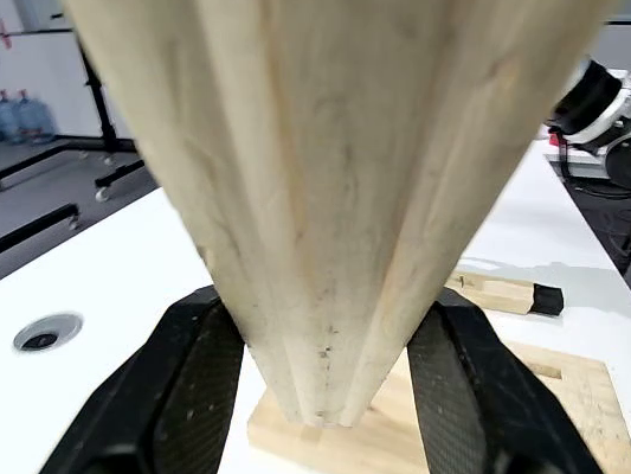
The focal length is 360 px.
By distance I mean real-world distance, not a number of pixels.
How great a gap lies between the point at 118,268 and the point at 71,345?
5.08 inches

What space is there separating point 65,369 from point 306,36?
1.273 feet

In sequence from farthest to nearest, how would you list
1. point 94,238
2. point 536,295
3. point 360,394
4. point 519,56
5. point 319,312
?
point 94,238 → point 536,295 → point 360,394 → point 319,312 → point 519,56

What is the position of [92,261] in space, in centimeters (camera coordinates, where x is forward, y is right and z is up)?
(47.7, -28.4, -3.2)

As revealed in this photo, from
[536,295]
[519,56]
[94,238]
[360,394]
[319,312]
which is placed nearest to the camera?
[519,56]

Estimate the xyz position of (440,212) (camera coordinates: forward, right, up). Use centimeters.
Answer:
(4.8, 1.7, 0.3)

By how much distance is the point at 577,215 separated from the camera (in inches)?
23.86

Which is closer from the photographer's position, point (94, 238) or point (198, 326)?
point (198, 326)

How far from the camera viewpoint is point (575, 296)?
38.0cm

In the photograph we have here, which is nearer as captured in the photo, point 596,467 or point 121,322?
point 596,467

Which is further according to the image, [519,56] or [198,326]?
[198,326]

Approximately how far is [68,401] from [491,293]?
39.3 centimetres

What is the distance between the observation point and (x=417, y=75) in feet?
0.115

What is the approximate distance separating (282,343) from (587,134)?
381 mm

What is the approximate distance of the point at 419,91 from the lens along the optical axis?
0.036 meters

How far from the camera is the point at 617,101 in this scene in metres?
0.314

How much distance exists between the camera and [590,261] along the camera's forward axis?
443mm

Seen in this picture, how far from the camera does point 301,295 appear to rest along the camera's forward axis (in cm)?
6.1

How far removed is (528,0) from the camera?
0.031 m

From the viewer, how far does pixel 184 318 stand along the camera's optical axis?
6.8 centimetres

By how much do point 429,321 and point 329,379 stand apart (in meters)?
0.032

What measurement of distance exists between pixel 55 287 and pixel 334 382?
0.453 metres

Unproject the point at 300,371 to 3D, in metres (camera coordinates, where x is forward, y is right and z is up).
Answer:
(0.087, -0.004, -0.033)
